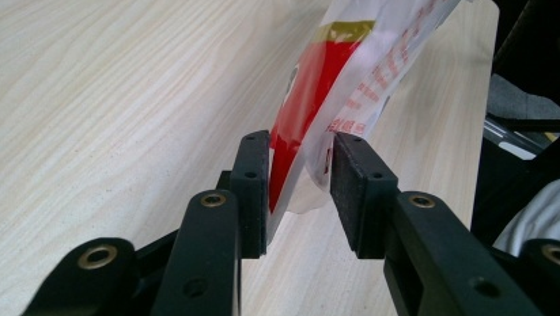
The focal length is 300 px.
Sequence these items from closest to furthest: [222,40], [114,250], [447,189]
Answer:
[114,250] → [447,189] → [222,40]

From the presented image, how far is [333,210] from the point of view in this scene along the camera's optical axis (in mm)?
223

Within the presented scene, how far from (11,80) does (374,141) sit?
28.5cm

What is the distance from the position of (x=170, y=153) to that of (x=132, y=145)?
0.088ft

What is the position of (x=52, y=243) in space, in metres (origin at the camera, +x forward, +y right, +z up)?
(0.172, -0.133, -0.050)

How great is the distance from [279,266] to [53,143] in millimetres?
173

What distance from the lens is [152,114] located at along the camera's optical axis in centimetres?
22.6

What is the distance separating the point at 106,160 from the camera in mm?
202

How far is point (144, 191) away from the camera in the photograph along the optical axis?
198 mm

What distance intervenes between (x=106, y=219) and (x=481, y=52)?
1.468 feet

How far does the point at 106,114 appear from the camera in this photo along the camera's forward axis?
0.217m

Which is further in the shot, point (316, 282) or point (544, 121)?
point (544, 121)

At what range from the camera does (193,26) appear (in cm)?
27.8

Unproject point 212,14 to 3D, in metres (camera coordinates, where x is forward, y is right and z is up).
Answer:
(0.291, -0.067, 0.143)

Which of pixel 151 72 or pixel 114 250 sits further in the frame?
pixel 151 72

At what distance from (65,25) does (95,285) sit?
0.908 feet

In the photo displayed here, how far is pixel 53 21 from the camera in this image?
0.245 metres

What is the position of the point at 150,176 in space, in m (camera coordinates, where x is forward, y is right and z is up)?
(0.204, -0.089, -0.013)

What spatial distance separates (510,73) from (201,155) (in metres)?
1.510

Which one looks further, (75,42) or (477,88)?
(477,88)

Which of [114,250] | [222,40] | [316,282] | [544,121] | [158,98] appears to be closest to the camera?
[114,250]

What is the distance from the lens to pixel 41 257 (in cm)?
16.8

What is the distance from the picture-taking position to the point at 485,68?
359 millimetres
